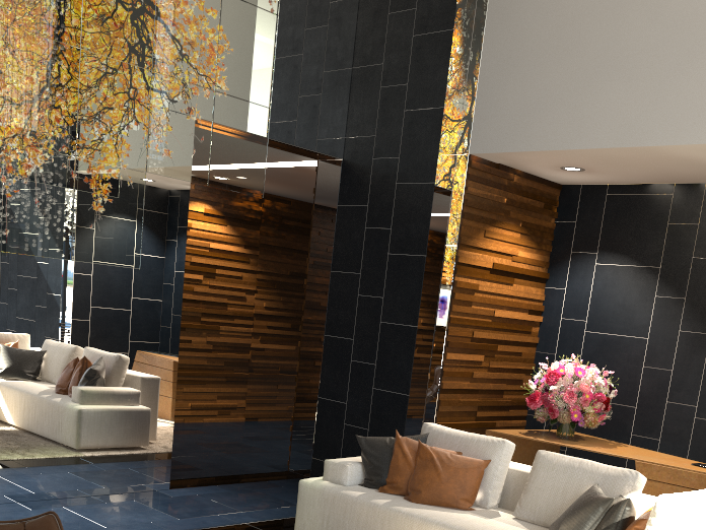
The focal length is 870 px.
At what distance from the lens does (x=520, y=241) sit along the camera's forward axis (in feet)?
24.7

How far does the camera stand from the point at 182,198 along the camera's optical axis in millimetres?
6809

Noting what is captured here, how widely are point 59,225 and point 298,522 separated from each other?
92.4 inches

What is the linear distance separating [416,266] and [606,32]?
2.12m

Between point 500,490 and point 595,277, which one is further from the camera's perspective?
point 595,277

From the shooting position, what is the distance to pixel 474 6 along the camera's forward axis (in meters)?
7.14

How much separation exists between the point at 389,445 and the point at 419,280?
6.20ft

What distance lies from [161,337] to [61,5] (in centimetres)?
242

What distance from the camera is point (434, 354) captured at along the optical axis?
699 cm

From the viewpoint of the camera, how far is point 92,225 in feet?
17.3

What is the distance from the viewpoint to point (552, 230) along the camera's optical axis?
310 inches

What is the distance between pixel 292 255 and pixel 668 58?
20.6 feet

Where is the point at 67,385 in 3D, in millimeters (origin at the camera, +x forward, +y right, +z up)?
(6151, -2005, -831)

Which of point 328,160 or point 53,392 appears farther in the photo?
point 328,160

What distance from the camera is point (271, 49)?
6.19 m

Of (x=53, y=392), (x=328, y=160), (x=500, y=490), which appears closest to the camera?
(x=500, y=490)

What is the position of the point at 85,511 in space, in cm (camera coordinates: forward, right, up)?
(584, -185, -166)

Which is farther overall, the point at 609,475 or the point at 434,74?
the point at 434,74

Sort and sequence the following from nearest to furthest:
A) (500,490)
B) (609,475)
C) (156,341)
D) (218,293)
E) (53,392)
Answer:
(609,475), (500,490), (53,392), (156,341), (218,293)

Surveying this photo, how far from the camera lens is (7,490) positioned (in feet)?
19.1

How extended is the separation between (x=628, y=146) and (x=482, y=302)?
67.4 inches

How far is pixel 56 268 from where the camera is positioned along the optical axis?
611 centimetres

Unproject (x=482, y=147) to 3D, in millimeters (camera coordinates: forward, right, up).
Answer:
(6922, 966, 839)
